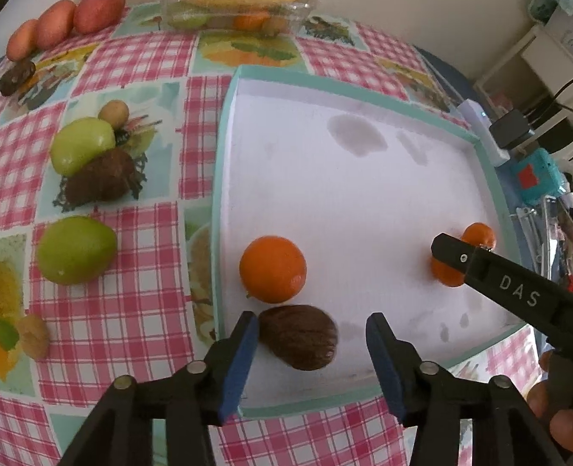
(1) How much farther than point (417, 416) is point (154, 327) from the camera in centimetres? Number only.
Solution: 7.9
(2) Find a white tray and give the pixel.
Solution: (347, 187)
(3) Which lies at a shorter distance from the camera: point (138, 120) or point (427, 91)?
Solution: point (138, 120)
(4) How far is the checked tablecloth at (106, 289) located from point (467, 338) in centimetres? Number only.
Solution: 28.3
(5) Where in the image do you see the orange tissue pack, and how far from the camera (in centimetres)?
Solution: No orange tissue pack in this image.
